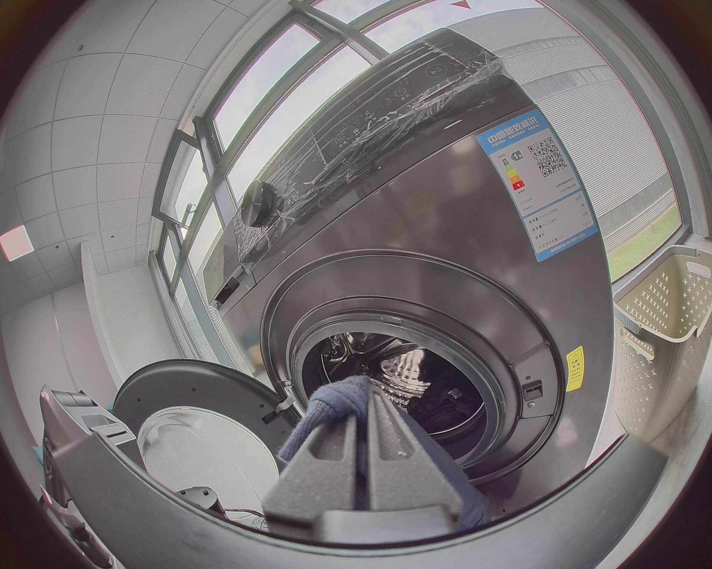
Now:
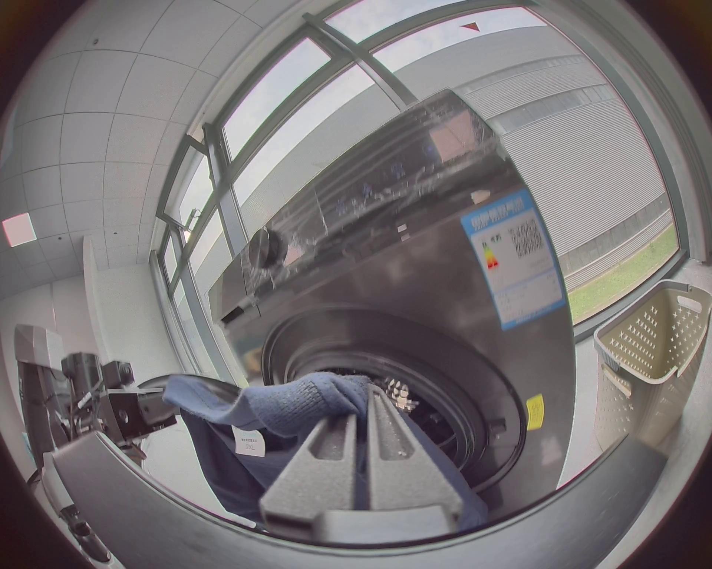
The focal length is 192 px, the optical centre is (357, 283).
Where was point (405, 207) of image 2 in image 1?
[413, 127]
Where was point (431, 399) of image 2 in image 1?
[456, 361]
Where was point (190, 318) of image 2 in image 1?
[193, 314]
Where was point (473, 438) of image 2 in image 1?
[505, 407]
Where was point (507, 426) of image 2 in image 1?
[543, 389]
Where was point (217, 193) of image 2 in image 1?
[212, 185]
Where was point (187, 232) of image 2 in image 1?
[184, 229]
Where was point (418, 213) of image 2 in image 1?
[428, 131]
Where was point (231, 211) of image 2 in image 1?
[227, 202]
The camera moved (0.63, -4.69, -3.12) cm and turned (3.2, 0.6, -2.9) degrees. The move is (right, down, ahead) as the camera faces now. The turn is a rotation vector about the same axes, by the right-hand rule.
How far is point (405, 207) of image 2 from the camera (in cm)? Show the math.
Match in image 1: (413, 127)
Lens distortion: too large to triangulate
Depth ≈ 16.6 cm
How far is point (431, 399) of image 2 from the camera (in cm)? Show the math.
Match in image 1: (456, 361)
Lens distortion: too large to triangulate
Depth ≈ 20.0 cm
